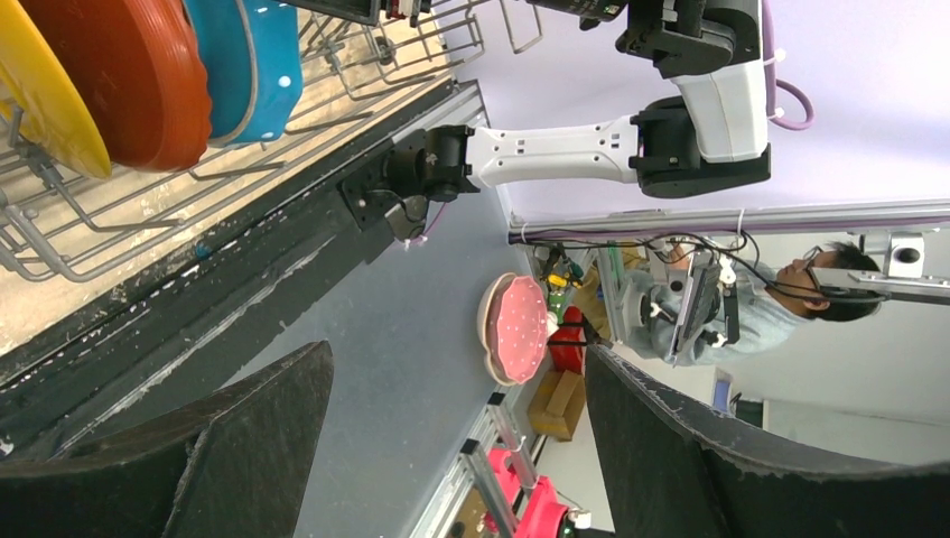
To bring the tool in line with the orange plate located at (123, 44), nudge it left.
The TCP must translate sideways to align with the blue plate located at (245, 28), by 129 millimetres to the left.
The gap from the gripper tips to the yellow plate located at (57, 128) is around 264 millimetres.
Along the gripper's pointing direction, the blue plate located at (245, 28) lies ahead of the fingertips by 207 millimetres.
